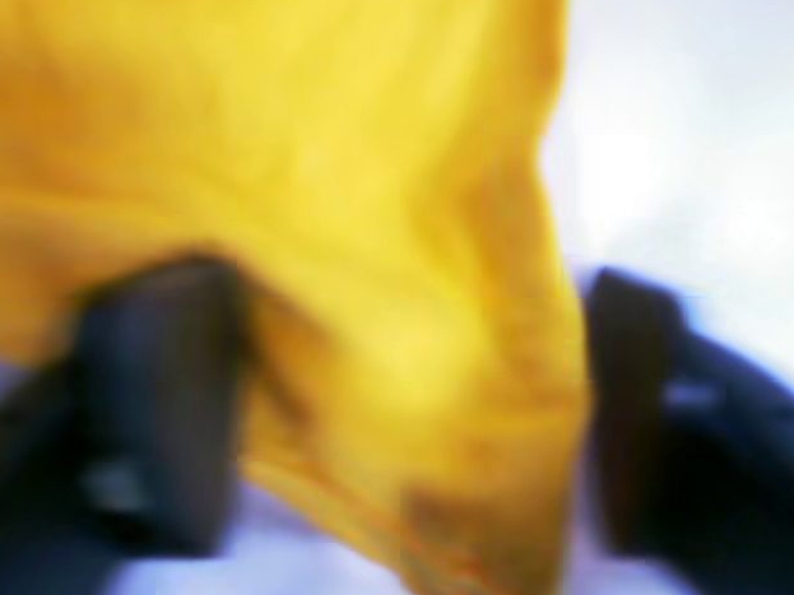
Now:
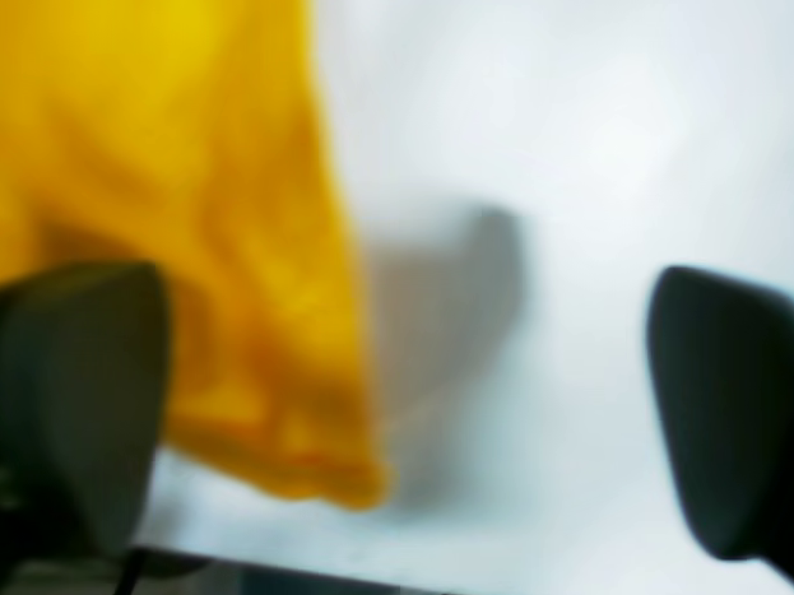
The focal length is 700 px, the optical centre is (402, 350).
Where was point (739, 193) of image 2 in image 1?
out of view
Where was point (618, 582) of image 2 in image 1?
out of view
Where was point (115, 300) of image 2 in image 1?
on the gripper
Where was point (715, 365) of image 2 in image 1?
on the gripper
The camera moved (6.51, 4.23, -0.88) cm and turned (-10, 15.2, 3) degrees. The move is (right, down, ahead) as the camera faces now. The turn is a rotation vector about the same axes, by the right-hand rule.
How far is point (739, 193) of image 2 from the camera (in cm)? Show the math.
In image 1: out of view, so can't triangulate
Depth ≈ 15.5 cm
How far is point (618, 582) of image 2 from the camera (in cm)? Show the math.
In image 1: out of view, so can't triangulate
Depth ≈ 18.5 cm
